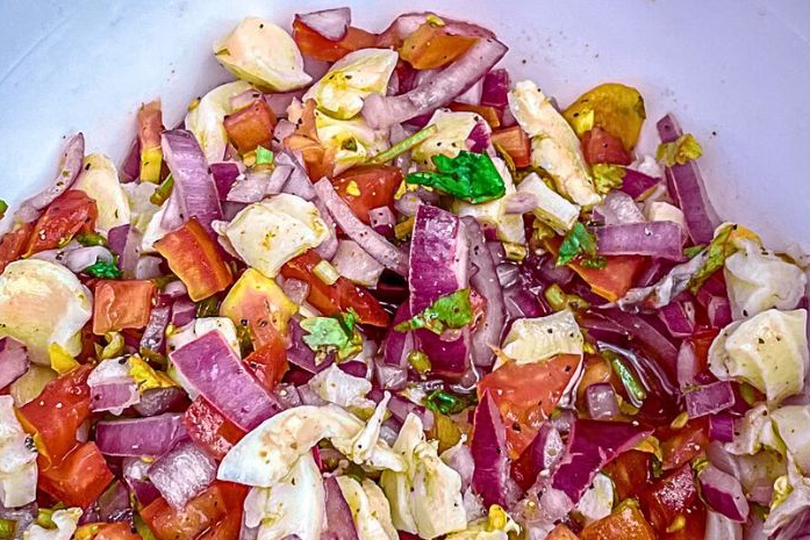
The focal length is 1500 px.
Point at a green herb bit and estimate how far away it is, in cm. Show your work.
Location: (463, 178)
Edges: (408, 174), (503, 182)
Span in pixels = sqrt((503 - 408)^2 + (182 - 174)^2) = 95 px
True span: about 2.3 cm
Distance = focal length * true span / span in pixels = 1500 * 2.3 / 95 = 36.3 cm
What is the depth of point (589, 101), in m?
0.384
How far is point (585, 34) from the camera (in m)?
0.386
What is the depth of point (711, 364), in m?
0.345
